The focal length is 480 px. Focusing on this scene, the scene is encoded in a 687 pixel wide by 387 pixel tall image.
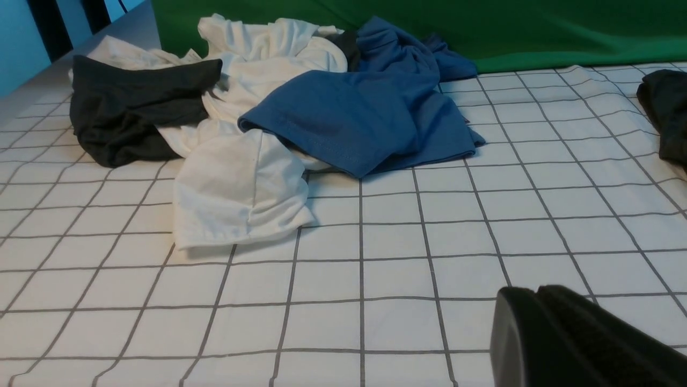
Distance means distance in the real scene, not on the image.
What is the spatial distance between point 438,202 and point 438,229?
3.6 centimetres

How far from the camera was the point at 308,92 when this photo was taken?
452mm

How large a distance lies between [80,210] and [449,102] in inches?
14.53

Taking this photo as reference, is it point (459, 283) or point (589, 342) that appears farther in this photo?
point (459, 283)

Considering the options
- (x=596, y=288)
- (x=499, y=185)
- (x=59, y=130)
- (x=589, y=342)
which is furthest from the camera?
(x=59, y=130)

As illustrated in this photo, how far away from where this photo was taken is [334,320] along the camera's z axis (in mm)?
310

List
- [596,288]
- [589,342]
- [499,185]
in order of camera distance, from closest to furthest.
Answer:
[589,342] → [596,288] → [499,185]

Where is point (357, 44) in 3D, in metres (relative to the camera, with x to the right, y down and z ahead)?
(0.015, -0.182, 0.569)

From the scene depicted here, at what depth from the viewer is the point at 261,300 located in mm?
328

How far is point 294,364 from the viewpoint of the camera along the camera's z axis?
284 mm

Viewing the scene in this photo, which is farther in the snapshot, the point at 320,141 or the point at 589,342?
the point at 320,141

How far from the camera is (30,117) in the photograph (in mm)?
609

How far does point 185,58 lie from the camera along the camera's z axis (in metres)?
0.624

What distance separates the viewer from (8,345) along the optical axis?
309 mm

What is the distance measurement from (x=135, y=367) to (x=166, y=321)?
36mm

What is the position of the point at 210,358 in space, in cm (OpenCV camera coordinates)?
(-8.0, 9.5, 29.1)

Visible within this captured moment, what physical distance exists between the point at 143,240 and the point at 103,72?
0.233 meters

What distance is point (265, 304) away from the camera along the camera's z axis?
32.4 cm

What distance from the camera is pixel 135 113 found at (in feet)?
1.588

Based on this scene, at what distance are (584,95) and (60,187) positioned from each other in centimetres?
56.2

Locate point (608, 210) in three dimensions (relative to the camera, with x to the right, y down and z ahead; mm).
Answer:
(207, 9, 382)

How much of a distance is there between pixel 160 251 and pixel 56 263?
79 mm
